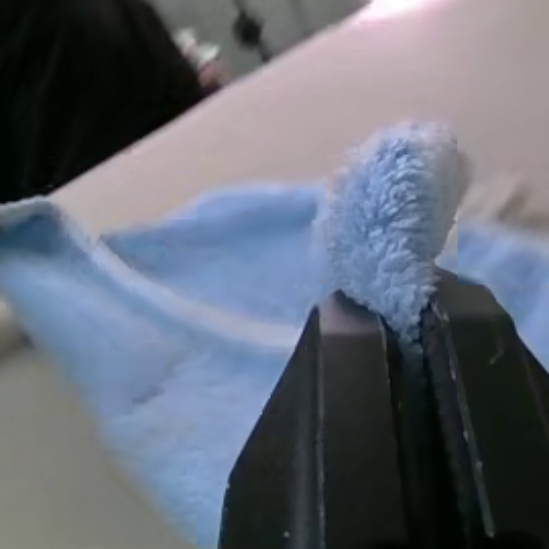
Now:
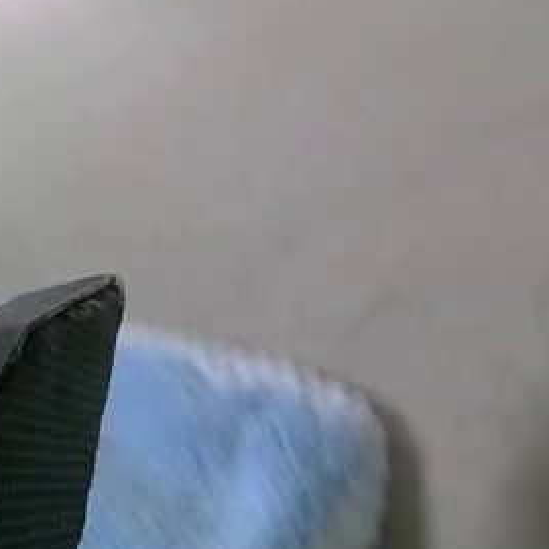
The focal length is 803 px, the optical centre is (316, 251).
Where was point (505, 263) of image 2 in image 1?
out of view
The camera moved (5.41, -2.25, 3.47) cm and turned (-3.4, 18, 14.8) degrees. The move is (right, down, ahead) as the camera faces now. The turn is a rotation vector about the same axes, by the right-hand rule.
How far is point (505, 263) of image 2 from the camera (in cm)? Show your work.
Match in image 1: out of view, so can't triangulate
Depth ≈ 15.4 cm
